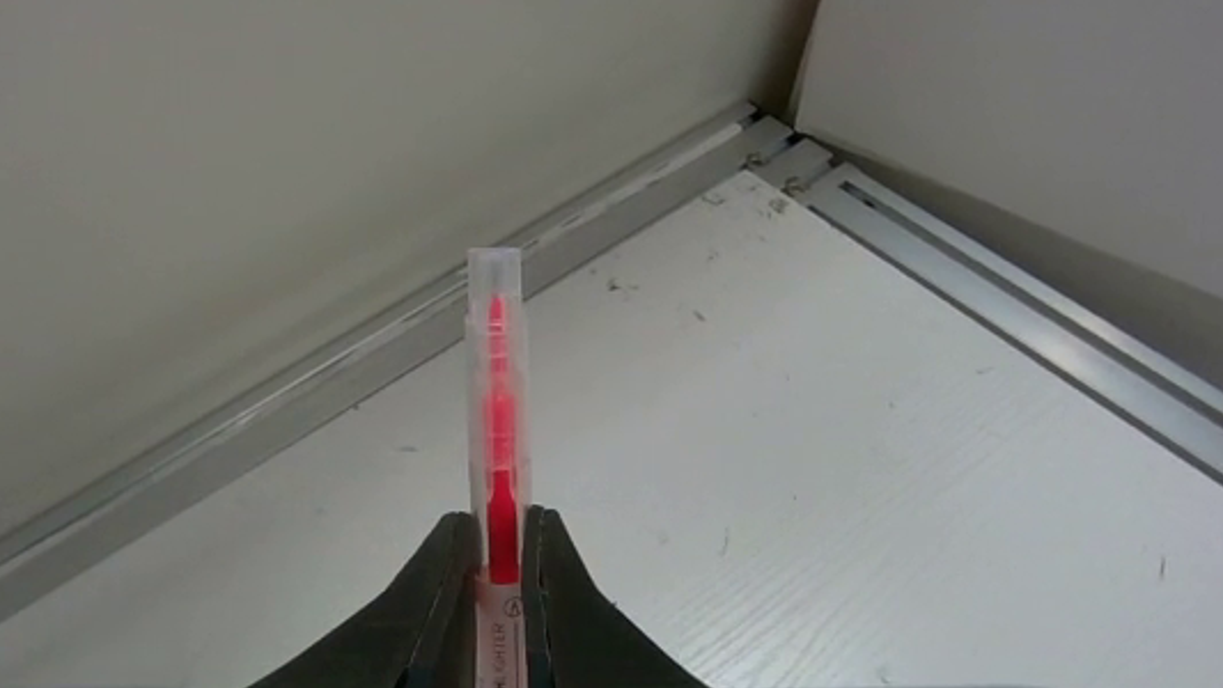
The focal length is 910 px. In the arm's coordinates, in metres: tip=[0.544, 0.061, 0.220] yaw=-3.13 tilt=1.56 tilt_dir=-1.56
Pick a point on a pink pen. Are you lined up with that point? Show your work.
Pink pen: pixel (499, 287)
Where the gripper would land if it went straight down: (505, 532)
Error right in the picture ~ 0.002 m
Error up in the picture ~ 0.028 m
Picture right, in the arm's axes = (cos(yaw), sin(yaw)) = (cos(-3.13), sin(-3.13)) = (-1.000, -0.012)
Picture up, in the arm's axes = (-sin(yaw), cos(yaw)) = (0.012, -1.000)
Move = error right * picture right + error up * picture up = 0.002 * (-1.000, -0.012) + 0.028 * (0.012, -1.000) = (-0.002, -0.028) m
Goal = tip + move = (0.544, 0.061) + (-0.002, -0.028) = (0.542, 0.033) m
Distance to move = sqrt((-0.002)**2 + (-0.028)**2) = 0.028 m
Lined up (within 0.02 m)? 0.028 >= 0.02, so no
